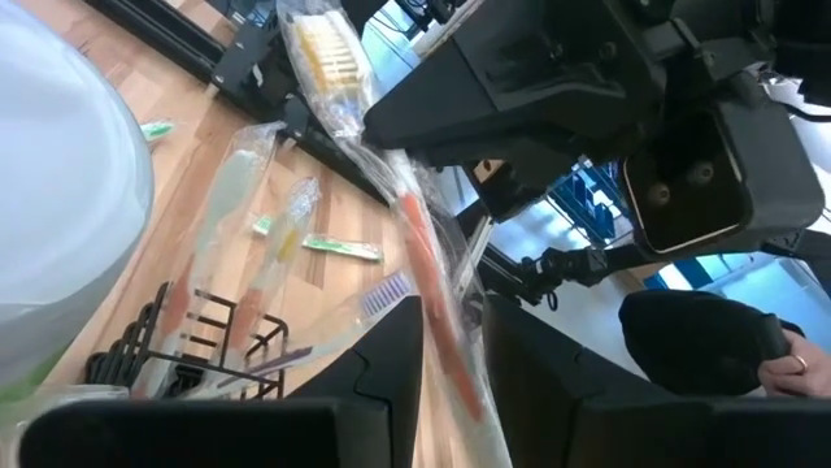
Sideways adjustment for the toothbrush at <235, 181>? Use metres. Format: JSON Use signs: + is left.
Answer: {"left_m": 0.09}
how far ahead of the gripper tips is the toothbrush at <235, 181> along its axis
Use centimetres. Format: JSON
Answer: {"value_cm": 8}
